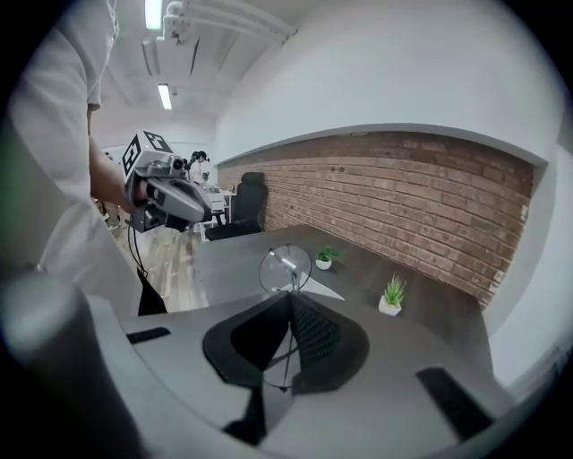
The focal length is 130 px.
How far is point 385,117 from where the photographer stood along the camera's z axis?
0.453 m

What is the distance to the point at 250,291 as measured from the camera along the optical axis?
38.6 cm

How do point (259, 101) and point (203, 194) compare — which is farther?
point (259, 101)

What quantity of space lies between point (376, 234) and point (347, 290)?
437mm

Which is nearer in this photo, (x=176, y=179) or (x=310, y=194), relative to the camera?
(x=176, y=179)

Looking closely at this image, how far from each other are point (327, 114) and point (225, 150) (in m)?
2.664

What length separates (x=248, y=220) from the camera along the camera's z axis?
1377 mm

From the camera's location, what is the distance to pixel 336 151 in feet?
2.738

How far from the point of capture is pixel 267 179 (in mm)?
1597

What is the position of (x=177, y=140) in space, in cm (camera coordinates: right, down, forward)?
(-353.4, -263.4, 313.6)

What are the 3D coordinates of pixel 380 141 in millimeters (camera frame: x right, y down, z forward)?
(505, -460, 603)

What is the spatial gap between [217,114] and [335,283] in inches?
219.45

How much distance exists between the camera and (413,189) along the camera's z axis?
520 mm

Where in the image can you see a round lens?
[285, 268]

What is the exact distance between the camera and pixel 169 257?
5.075 feet

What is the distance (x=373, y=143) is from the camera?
63.3cm

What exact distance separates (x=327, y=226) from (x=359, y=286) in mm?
575

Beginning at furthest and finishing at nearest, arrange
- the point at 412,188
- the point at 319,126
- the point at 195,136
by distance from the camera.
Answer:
the point at 195,136
the point at 319,126
the point at 412,188
